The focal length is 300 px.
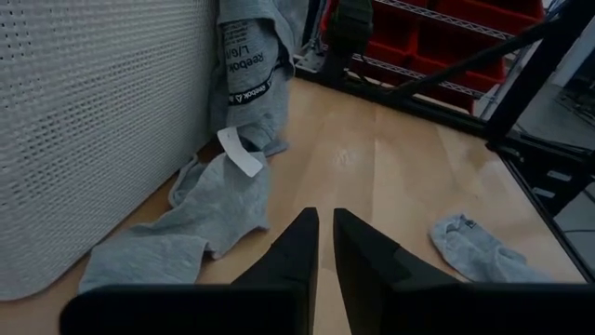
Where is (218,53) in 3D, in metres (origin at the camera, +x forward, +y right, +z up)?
(0.278, -0.075, 0.109)

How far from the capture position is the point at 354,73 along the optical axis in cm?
65.2

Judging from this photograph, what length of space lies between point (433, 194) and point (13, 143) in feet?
1.323

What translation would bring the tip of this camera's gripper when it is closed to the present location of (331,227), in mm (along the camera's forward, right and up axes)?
(186, 21, -37)

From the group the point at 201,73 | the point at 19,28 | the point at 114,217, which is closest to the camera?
the point at 19,28

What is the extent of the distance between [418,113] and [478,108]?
1475 mm

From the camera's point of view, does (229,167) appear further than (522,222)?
No

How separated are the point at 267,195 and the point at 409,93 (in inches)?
17.34

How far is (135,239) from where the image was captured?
0.689 feet

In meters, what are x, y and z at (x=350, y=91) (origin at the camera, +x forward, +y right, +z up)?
(0.621, 0.103, 0.163)

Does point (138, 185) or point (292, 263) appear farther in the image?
point (138, 185)

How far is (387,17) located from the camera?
69.51 inches

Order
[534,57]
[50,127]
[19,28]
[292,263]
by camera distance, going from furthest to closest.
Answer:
[534,57]
[50,127]
[19,28]
[292,263]

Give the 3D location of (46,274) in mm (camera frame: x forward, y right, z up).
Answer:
(179, -152, -63)

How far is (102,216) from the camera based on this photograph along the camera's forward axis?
0.679ft

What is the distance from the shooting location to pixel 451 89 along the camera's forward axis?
1.756 m

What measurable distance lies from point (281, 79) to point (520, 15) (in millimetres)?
1740

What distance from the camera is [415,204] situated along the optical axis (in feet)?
1.194

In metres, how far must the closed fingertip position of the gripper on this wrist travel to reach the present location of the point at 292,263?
0.046

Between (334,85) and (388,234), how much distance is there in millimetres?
400

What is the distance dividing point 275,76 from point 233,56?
0.173 feet

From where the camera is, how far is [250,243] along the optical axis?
0.255 m

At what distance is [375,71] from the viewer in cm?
175.4

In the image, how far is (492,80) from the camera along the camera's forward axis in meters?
1.662

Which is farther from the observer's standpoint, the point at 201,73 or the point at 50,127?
the point at 201,73

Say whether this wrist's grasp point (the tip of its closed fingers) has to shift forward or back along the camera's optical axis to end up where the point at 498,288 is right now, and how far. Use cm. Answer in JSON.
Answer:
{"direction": "back", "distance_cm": 7.4}

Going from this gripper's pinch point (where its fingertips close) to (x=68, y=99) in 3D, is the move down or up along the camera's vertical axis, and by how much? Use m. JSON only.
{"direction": "up", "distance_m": 0.054}
